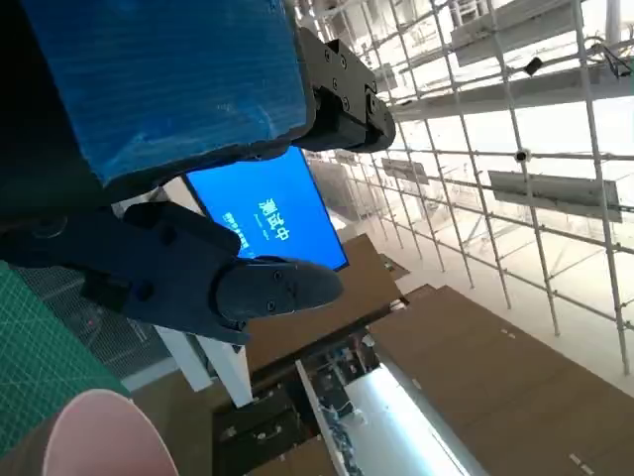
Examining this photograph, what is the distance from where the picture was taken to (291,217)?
1.233 m

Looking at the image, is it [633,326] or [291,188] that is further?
[633,326]

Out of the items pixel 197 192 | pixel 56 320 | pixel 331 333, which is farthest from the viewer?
pixel 331 333

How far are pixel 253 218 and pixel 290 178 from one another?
6.66 inches

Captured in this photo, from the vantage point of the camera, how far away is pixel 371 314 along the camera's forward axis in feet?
13.440

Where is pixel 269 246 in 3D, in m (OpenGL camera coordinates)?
(-0.146, -0.019, -1.242)

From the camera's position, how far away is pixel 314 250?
4.246ft

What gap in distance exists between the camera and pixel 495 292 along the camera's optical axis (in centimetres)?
386.3

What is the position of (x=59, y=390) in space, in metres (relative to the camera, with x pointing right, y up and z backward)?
(-0.286, -0.167, -0.430)

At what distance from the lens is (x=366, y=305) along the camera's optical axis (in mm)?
4122

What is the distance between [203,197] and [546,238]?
330.2cm

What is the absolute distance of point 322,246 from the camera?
1299mm

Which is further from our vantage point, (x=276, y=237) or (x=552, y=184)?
(x=552, y=184)

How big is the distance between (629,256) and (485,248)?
55.13 inches

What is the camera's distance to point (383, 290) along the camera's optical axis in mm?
4234

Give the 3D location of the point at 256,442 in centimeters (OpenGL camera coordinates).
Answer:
(-44.4, -150.3, -287.2)

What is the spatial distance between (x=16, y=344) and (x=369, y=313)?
384.8 cm

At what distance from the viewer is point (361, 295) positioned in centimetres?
418.9

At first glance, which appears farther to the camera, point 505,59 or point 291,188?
point 505,59

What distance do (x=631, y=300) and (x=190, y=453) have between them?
3281mm

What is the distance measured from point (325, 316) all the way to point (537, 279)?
80.59 inches

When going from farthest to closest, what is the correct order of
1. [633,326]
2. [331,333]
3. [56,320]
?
[331,333]
[633,326]
[56,320]

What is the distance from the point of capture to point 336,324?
3989 millimetres
